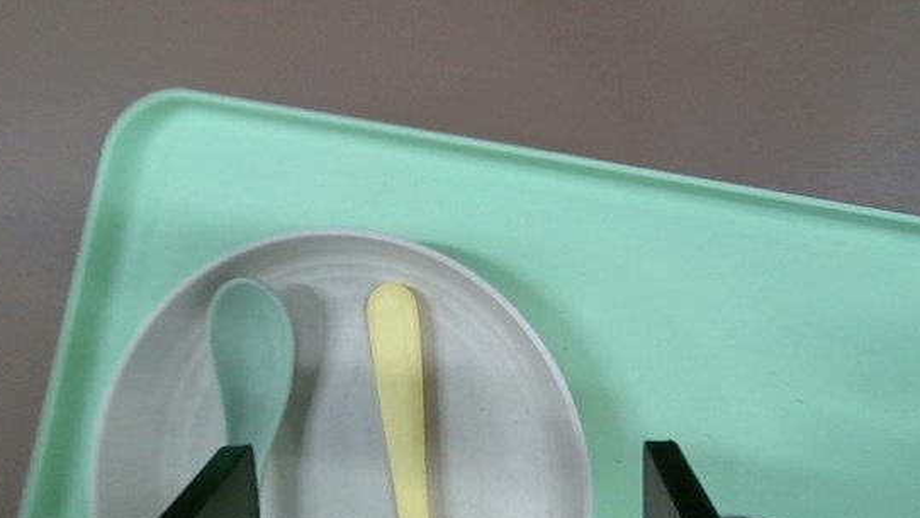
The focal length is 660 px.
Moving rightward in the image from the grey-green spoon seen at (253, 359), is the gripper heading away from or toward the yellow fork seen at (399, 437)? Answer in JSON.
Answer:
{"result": "toward"}
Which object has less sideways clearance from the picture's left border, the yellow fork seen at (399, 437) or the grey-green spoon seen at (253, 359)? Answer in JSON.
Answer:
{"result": "the grey-green spoon"}
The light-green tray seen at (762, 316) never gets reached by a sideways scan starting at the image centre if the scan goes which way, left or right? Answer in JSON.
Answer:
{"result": "left"}
